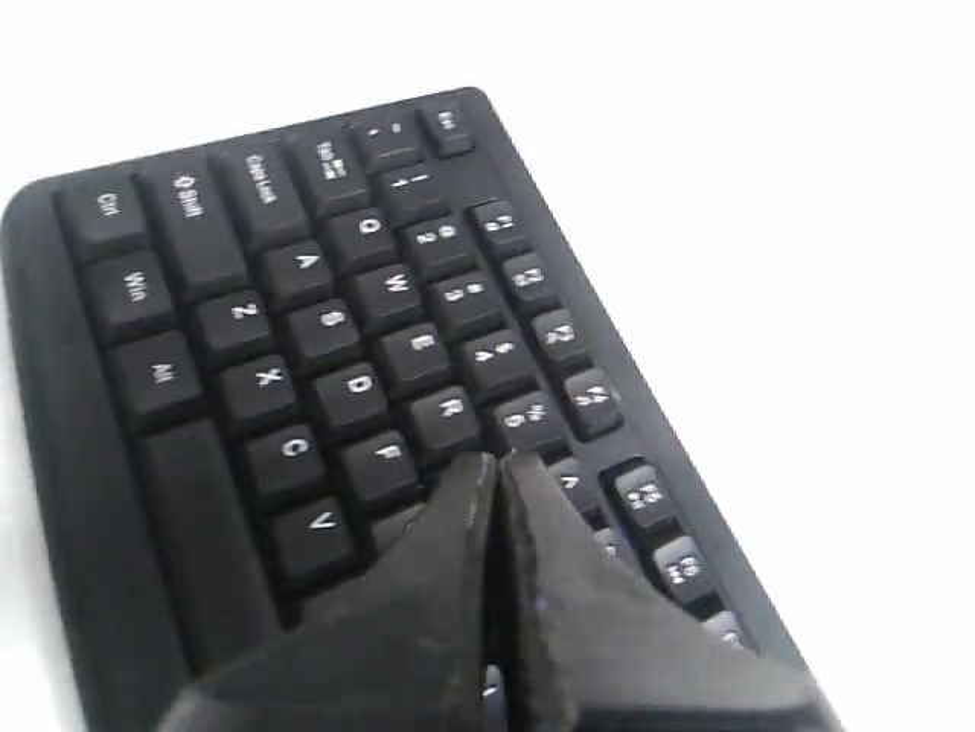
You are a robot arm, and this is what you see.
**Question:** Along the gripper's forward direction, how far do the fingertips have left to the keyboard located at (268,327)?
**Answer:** 7.5 centimeters

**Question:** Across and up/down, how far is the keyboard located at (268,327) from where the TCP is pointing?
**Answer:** Left 5.4 centimeters, then up 1.1 centimeters

